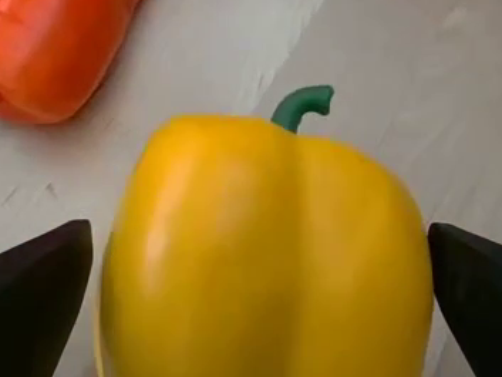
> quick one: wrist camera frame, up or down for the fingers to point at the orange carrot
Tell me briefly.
Should be up.
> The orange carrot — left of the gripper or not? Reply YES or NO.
YES
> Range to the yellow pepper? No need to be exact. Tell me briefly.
That's 3 in.
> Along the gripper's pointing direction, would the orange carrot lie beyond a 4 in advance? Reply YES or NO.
NO
